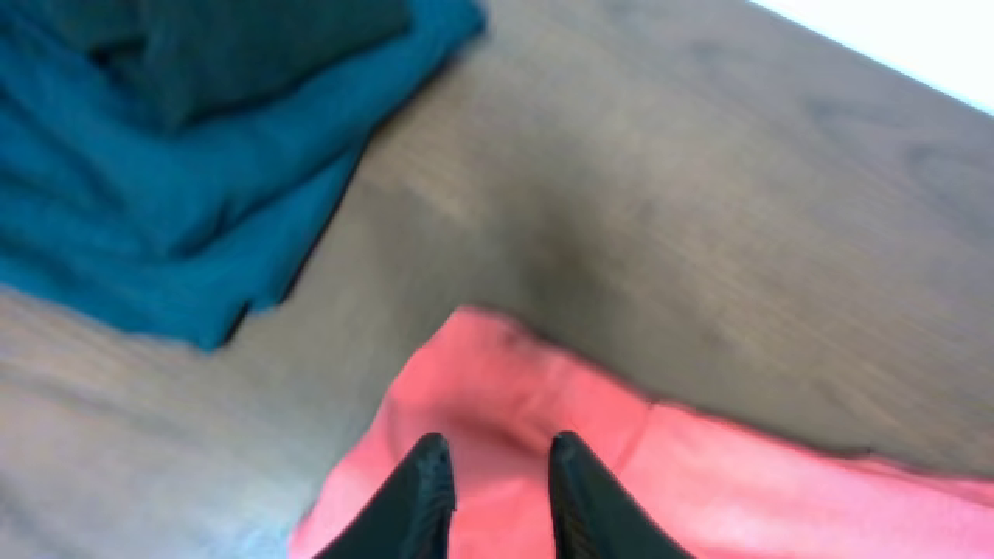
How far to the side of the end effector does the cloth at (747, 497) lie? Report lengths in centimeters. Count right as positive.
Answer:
13.8
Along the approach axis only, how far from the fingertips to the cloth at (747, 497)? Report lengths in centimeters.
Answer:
12.7
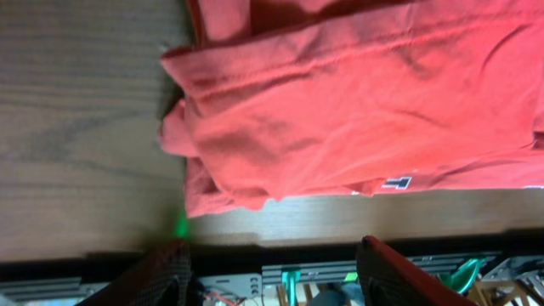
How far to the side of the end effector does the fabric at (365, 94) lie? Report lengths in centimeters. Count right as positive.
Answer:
5.1
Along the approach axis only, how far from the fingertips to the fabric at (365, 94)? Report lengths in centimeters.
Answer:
7.9
